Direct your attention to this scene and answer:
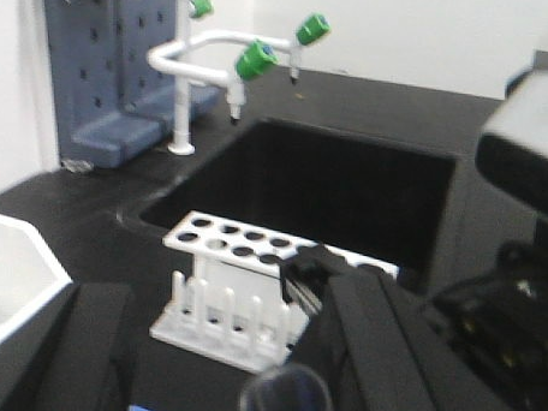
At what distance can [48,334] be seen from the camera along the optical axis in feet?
0.316

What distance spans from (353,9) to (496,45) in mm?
338

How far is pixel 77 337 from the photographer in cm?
10.0

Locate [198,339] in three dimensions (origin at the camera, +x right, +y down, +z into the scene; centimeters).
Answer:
(-7.6, 13.4, 60.2)

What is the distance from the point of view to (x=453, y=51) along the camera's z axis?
1.415m

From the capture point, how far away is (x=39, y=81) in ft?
2.822

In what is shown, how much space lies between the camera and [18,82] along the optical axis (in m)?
0.833

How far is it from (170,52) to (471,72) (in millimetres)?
815

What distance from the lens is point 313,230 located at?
1.215 m

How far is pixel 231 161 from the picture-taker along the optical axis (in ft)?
3.590

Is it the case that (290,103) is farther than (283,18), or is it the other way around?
(283,18)

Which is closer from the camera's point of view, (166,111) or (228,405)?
(228,405)

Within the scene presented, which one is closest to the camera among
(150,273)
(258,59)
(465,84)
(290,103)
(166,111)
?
(150,273)

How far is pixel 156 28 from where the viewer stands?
3.587ft

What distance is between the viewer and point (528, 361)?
14.5 centimetres

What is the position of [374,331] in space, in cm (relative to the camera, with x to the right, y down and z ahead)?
(1.6, 2.1, 10.2)

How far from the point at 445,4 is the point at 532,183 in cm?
136.0

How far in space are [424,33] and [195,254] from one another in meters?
1.044

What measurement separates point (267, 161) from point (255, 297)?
679 mm

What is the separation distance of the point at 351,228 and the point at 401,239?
0.106 meters

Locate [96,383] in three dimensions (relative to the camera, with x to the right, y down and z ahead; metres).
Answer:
(-0.027, 0.027, 0.090)

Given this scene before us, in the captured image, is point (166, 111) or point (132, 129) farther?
point (166, 111)

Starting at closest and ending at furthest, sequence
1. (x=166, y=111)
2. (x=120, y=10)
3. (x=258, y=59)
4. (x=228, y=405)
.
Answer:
(x=228, y=405) → (x=258, y=59) → (x=120, y=10) → (x=166, y=111)
